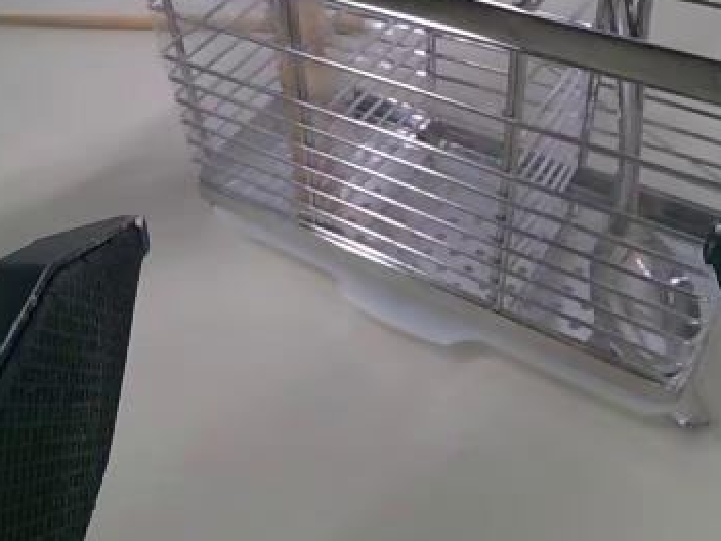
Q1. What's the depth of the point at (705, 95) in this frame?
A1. around 18.0 cm

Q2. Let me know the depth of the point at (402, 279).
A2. around 29.9 cm

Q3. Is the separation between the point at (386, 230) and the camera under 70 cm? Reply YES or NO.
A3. YES

